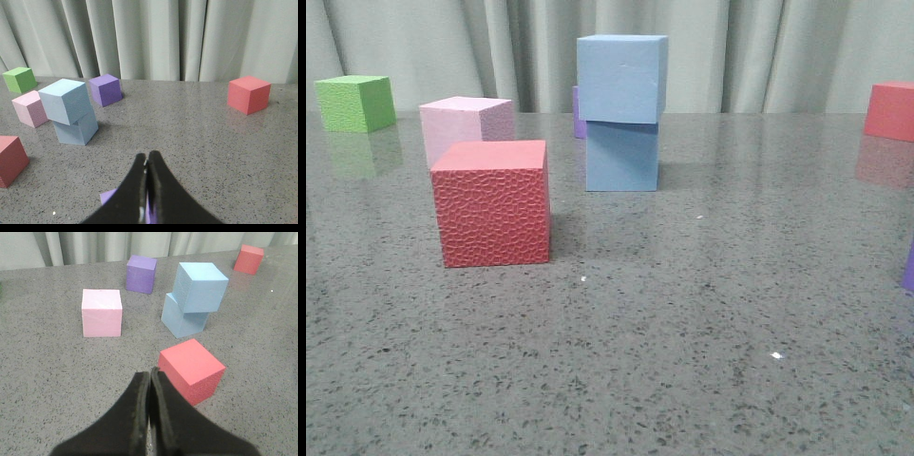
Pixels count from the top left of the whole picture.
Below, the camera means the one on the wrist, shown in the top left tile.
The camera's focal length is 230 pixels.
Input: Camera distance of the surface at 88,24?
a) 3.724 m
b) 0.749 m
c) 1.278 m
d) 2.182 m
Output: b)
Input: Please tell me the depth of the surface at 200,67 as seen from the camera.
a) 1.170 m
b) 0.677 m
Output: b)
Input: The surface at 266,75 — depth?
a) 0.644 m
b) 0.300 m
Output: a)
